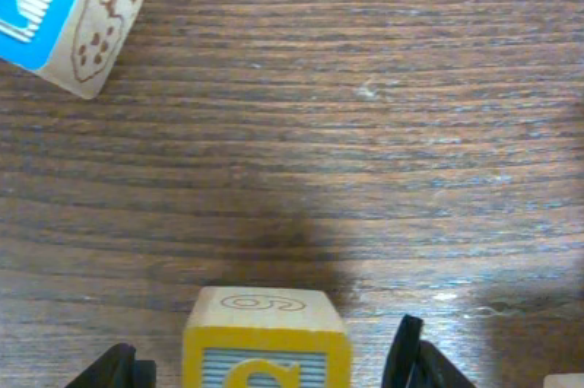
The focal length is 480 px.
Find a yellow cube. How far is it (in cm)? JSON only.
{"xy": [266, 340], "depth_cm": 8.4}
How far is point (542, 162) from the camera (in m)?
0.115
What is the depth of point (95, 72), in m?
0.106
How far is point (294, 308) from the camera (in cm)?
9.7
